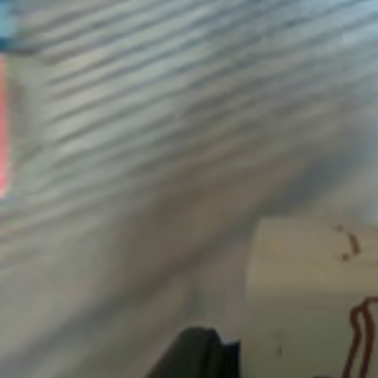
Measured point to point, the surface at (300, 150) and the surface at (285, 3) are 3.8 centimetres apart.
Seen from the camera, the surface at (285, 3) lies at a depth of 20.8 centimetres.
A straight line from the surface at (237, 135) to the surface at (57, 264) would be 5.6 centimetres long.
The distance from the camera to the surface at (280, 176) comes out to 21.2 centimetres.
